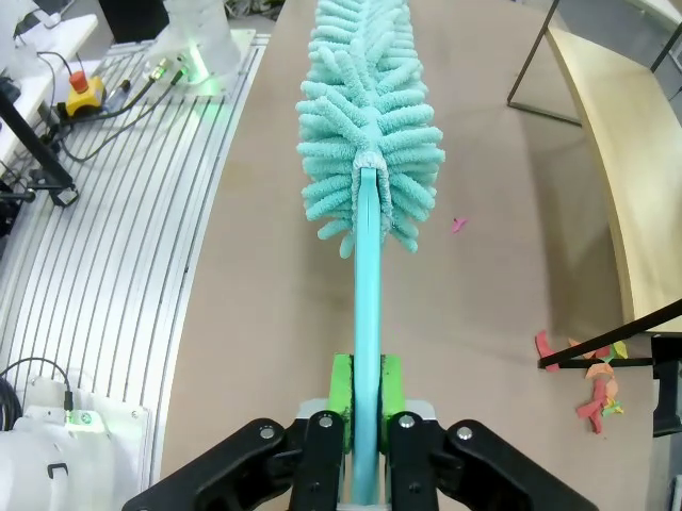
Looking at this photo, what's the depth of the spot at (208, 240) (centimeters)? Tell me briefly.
I'd say 42.9 cm.
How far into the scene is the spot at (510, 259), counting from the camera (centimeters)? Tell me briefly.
Close to 43.3 cm.
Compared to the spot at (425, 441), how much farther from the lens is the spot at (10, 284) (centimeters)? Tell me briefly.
The spot at (10, 284) is 43.5 cm farther back.
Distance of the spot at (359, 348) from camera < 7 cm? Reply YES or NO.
NO
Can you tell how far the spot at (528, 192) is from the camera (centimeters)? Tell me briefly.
Maybe 47.0 cm.
